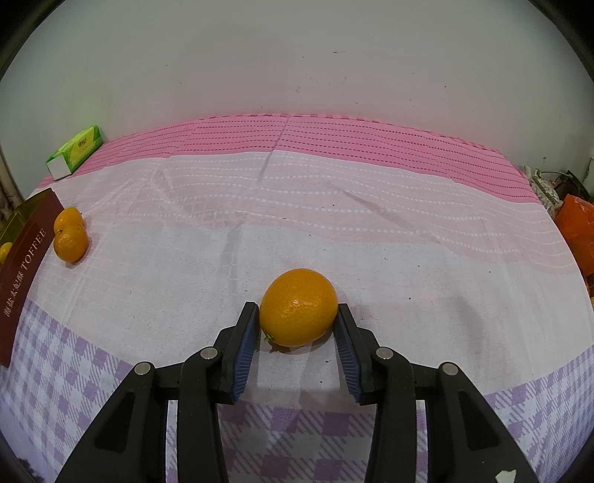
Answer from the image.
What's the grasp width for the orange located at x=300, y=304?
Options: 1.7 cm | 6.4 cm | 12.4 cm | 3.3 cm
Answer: 3.3 cm
